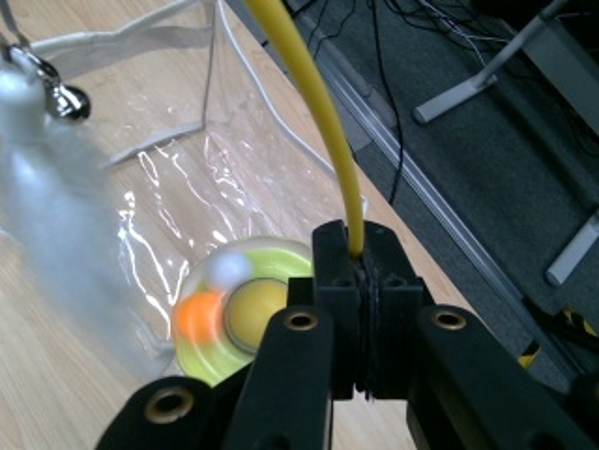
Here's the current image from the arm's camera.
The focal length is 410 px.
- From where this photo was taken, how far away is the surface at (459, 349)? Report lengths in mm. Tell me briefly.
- The distance from the camera to the surface at (459, 349) is 63 millimetres.
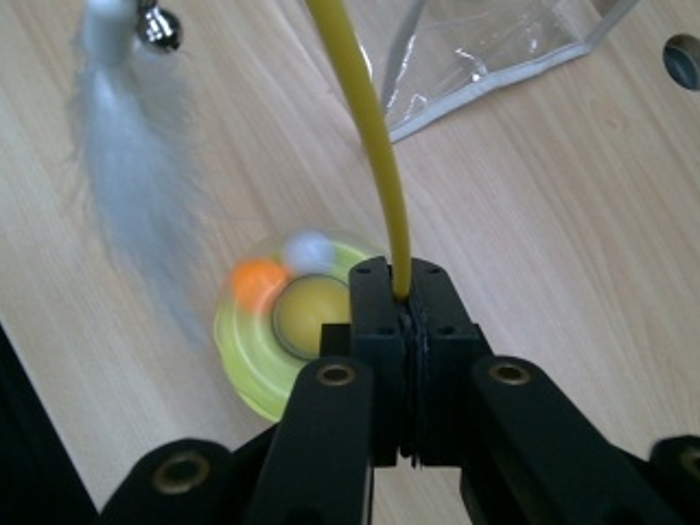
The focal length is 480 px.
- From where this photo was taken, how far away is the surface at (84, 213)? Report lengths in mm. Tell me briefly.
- The distance from the camera to the surface at (84, 213) is 282 millimetres.
